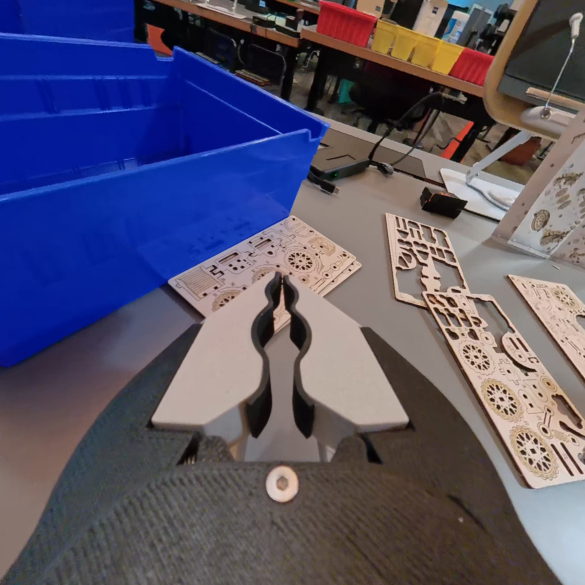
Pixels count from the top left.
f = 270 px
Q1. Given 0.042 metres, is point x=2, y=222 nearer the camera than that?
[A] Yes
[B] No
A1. [B]

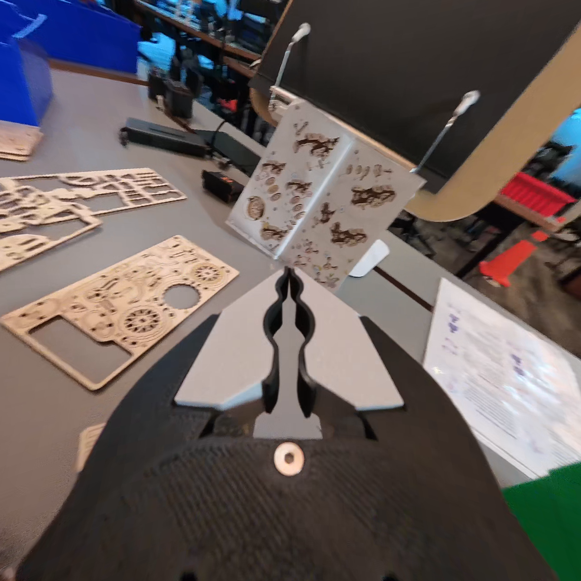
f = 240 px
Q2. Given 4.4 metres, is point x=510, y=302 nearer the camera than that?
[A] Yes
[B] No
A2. [A]

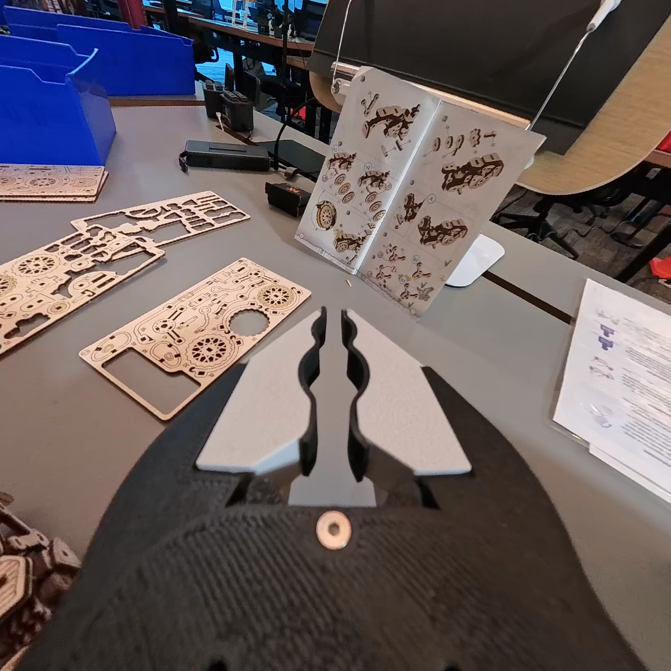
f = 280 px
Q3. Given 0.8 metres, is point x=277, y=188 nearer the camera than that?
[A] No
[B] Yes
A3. [B]

